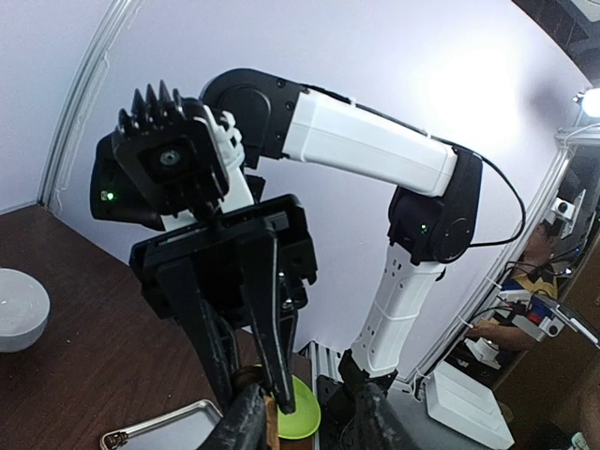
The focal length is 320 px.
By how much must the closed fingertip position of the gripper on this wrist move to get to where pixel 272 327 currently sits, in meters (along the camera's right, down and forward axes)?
(-0.016, -0.015, 0.031)

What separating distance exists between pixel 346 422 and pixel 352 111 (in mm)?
460

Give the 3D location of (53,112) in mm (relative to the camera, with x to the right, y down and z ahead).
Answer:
(-544, -259, 489)

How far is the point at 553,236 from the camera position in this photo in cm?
61.3

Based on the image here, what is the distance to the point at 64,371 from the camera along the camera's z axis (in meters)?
0.288

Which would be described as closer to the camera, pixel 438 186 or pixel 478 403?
pixel 438 186

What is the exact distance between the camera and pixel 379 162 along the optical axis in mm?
262

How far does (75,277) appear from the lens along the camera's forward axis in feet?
1.447

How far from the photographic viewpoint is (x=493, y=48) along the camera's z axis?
517mm

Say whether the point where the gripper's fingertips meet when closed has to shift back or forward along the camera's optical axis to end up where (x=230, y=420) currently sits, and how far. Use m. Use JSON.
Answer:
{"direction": "back", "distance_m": 0.024}

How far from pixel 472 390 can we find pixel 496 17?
947mm

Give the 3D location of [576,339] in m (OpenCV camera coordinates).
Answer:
(2.123, 0.836, 1.793)

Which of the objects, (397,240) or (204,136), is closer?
(204,136)

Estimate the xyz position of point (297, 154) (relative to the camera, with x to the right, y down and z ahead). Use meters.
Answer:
(-0.008, -0.059, 0.229)

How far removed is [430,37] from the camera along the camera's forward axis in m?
0.519

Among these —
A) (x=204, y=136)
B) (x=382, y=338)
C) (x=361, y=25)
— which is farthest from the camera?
(x=361, y=25)

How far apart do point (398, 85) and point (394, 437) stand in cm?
61.1

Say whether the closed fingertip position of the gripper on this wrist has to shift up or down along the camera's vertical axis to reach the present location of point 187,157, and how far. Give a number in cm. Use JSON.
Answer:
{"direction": "up", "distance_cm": 8.0}

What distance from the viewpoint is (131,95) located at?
54.8 centimetres

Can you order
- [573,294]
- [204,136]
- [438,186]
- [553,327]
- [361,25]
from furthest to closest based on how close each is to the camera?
[573,294]
[553,327]
[361,25]
[438,186]
[204,136]

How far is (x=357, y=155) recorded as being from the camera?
251mm

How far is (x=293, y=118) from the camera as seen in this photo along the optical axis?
0.212 meters

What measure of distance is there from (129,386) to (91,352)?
73 mm

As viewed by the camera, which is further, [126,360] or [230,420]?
[126,360]

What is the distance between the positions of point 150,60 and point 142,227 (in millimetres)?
356

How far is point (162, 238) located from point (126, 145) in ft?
0.252

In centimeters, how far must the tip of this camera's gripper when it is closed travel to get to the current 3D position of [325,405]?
46.1
